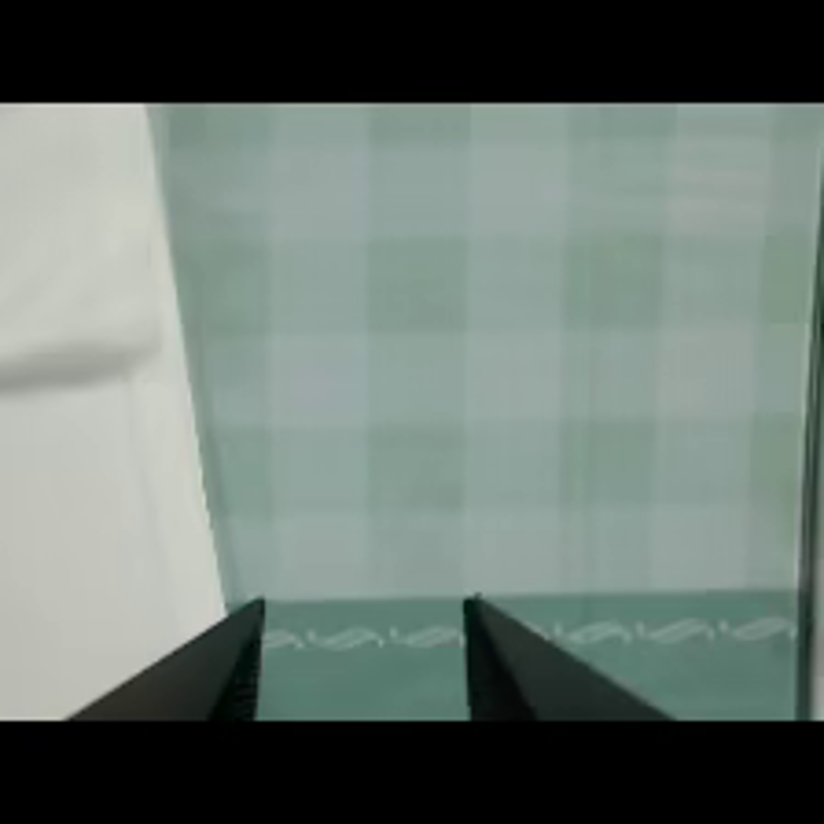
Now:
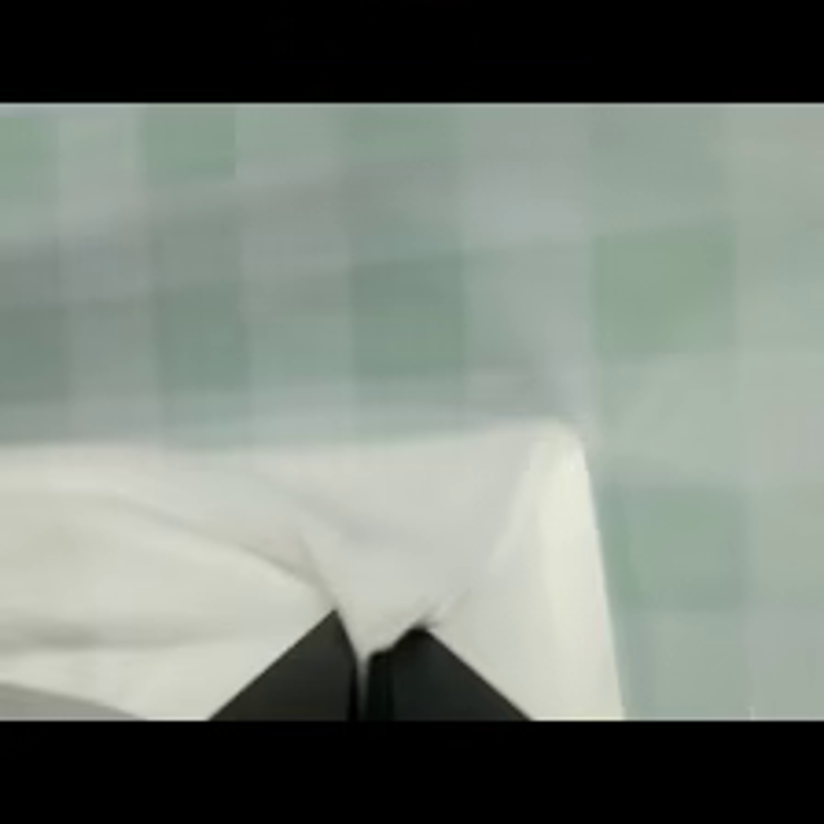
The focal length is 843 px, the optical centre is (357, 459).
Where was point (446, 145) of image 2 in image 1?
out of view
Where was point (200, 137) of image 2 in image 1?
out of view
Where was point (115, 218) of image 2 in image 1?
out of view
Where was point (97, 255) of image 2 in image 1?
out of view
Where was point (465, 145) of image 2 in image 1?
out of view
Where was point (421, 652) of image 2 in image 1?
on the gripper
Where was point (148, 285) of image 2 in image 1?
out of view
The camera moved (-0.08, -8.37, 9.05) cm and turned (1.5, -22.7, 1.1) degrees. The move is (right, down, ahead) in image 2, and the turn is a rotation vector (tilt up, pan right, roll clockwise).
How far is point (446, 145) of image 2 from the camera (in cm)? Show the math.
Match in image 1: out of view, so can't triangulate
Estimated depth ≈ 27.9 cm
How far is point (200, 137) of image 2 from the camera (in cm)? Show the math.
Match in image 1: out of view, so can't triangulate
Estimated depth ≈ 31.2 cm
